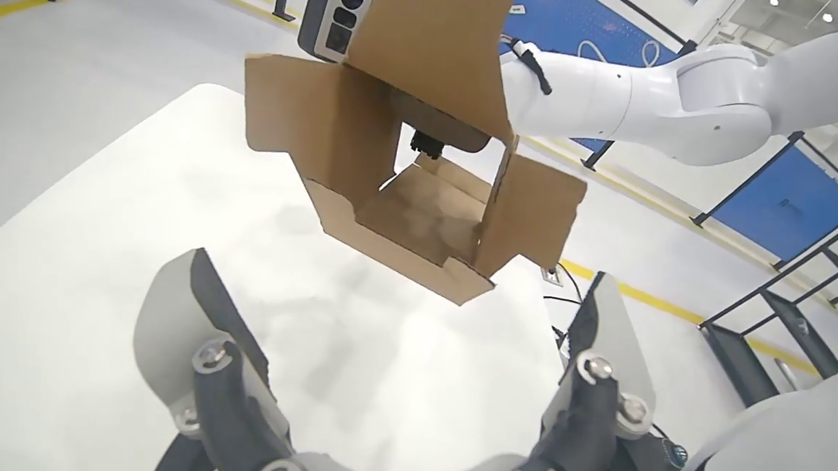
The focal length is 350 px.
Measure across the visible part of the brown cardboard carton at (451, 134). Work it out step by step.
Real size ≈ 10.5 cm
Edges: (354, 37), (562, 244)
Size in the image = √((562 - 354)² + (244 - 37)²) = 293 px
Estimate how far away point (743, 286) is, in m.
2.784
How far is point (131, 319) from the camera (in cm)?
26.4
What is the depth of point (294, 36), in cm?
246.9
